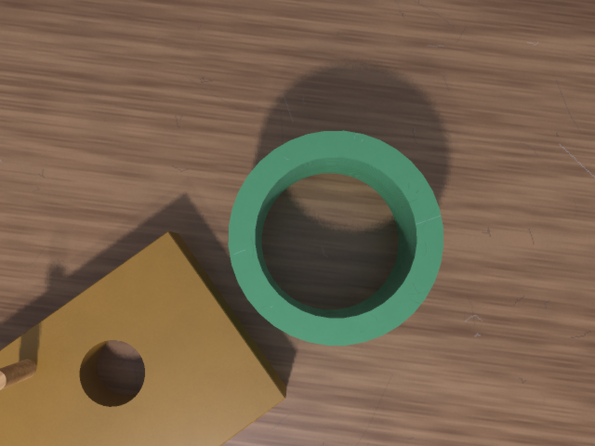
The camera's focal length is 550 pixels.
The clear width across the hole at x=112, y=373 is 3.3 cm.
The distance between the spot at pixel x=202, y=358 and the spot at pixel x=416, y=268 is 11.6 cm.
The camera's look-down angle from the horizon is 86 degrees.
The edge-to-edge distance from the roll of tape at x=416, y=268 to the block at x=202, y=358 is 1.5 cm.
